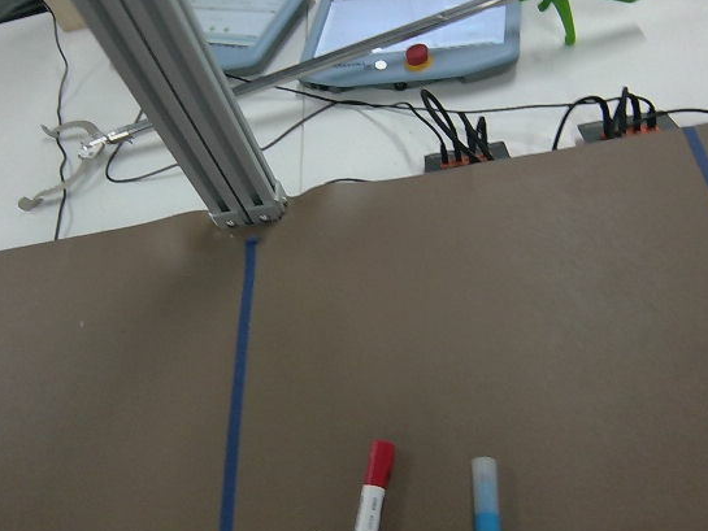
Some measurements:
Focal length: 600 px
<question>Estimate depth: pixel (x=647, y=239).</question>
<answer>That's 18.3in.</answer>
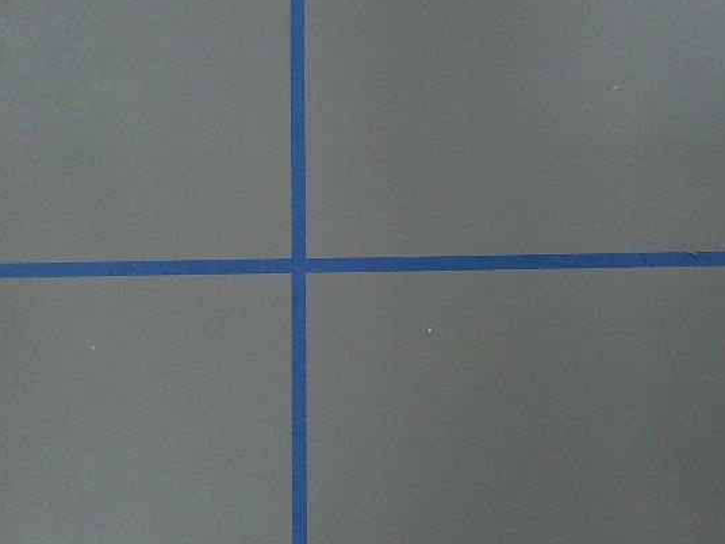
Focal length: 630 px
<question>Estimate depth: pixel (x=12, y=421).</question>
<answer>That's 17.3in.</answer>
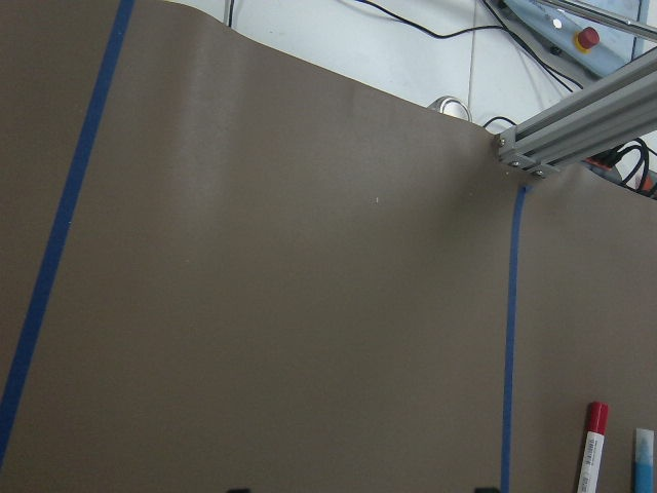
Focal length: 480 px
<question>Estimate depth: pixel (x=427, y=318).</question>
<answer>That's 17.0in.</answer>
